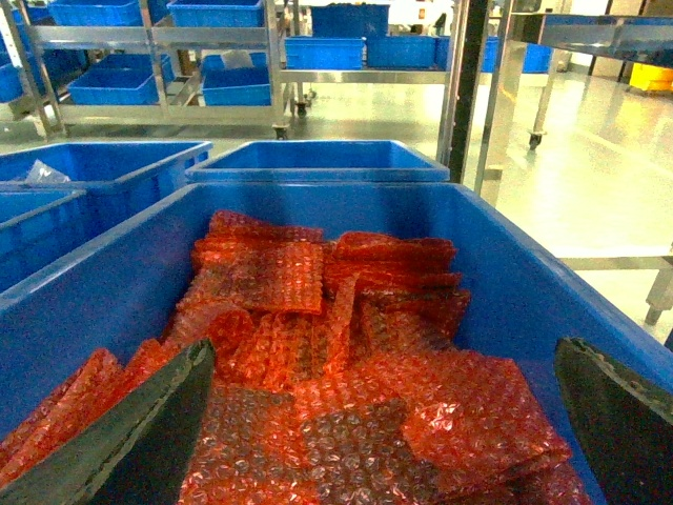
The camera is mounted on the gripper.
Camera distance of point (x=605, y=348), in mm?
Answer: That's 211 millimeters.
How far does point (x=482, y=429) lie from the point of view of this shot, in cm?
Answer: Roughly 23.0 centimeters.
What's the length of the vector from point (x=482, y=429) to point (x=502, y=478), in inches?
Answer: roughly 1.0 inches
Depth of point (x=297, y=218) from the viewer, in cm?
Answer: Point (x=297, y=218) sits about 54.2 centimeters away.
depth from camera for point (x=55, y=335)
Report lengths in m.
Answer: It's 0.258 meters away.
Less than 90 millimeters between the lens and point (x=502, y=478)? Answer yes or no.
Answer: no
